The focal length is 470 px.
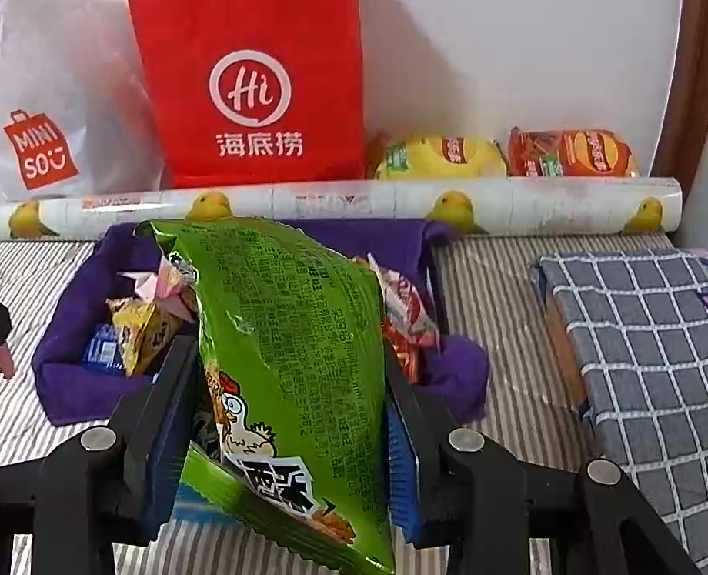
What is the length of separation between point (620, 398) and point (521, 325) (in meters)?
0.13

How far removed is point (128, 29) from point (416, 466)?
0.60 meters

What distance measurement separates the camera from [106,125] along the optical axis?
445mm

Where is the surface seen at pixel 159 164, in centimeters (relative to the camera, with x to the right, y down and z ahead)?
(-23.4, -14.7, 52.5)

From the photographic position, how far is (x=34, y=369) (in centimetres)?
31.7

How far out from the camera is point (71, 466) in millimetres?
65

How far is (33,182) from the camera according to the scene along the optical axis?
1.524ft

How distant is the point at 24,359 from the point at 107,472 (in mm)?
408

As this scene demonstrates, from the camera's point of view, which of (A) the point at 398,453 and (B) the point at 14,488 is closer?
(B) the point at 14,488

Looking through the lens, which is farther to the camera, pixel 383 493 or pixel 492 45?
pixel 492 45

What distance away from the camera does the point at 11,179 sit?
1.532ft

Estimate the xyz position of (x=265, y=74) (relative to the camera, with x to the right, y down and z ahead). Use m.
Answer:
(-0.083, -0.205, 0.420)

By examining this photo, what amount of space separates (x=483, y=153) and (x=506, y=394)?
0.30 metres

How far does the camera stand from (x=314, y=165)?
492 mm

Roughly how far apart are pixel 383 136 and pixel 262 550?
0.47m

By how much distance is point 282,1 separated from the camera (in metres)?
0.37

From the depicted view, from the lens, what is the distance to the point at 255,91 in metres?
0.43

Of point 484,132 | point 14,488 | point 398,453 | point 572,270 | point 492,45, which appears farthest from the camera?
point 484,132

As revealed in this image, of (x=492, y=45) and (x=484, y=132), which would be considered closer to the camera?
(x=492, y=45)

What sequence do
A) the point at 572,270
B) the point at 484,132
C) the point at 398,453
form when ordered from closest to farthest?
the point at 398,453 < the point at 572,270 < the point at 484,132

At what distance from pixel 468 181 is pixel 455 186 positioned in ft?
0.05

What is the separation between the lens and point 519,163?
543mm

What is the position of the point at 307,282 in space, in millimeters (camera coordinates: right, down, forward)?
(-10, -1, 98)
